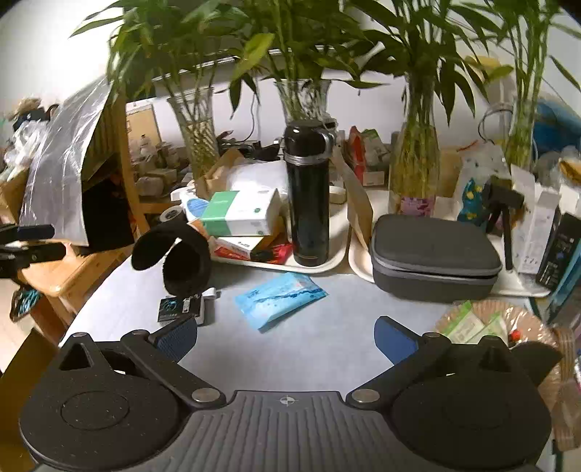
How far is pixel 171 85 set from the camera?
1.534ft

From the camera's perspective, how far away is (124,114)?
2.091ft

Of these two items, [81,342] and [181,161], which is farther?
[181,161]

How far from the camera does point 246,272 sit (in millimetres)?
473

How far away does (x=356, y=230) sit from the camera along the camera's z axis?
0.460 m

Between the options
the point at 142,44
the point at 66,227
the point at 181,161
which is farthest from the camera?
the point at 181,161

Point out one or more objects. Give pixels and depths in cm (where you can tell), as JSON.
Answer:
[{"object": "grey zip case", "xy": [434, 253], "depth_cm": 34.9}, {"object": "cream tray", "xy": [337, 251], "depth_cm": 48.0}, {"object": "woven basket", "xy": [523, 319]}, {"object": "blue packet", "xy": [280, 299], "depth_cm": 40.3}, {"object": "tall black flask", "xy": [308, 196], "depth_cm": 39.1}]

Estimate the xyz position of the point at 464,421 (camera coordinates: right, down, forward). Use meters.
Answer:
(0.038, 0.036, 0.040)

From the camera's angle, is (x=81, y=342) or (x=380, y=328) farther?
(x=380, y=328)

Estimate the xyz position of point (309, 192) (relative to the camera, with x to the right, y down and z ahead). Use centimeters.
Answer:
(3.2, -8.6, 38.7)

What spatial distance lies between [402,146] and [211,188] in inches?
15.86

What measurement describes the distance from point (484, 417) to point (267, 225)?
438mm

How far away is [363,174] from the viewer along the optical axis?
784 mm

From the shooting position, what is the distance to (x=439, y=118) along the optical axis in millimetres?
769

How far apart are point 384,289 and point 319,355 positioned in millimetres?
138

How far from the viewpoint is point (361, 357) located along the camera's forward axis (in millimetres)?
329

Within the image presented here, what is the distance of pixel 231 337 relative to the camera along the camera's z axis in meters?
0.375

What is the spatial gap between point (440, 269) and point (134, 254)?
1.511 ft
